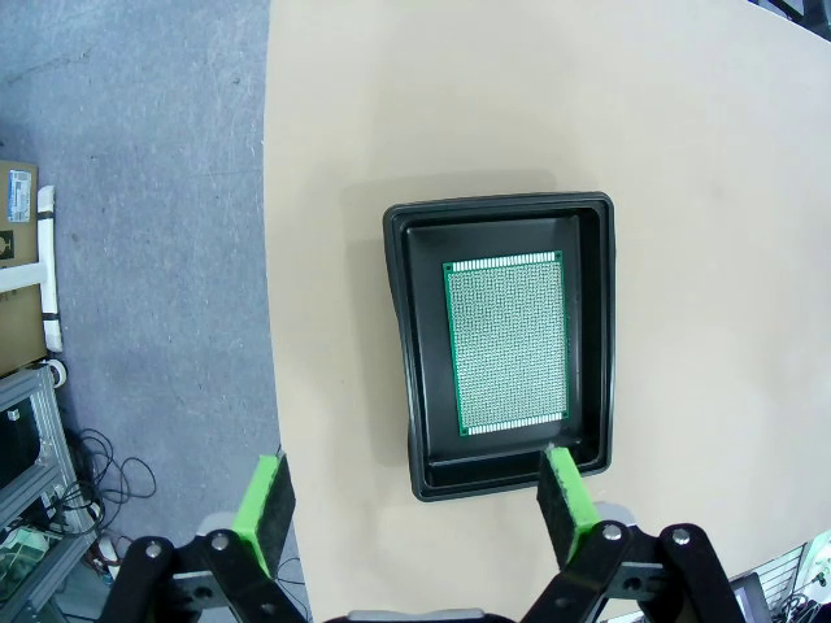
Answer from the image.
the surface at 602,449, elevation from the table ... 0.031 metres
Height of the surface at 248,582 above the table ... 0.219 metres
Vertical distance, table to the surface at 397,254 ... 0.034 metres
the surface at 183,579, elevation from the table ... 0.217 metres
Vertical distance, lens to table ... 0.293 metres
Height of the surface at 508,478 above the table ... 0.029 metres
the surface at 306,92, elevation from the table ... 0.000 metres
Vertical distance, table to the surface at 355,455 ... 0.000 metres
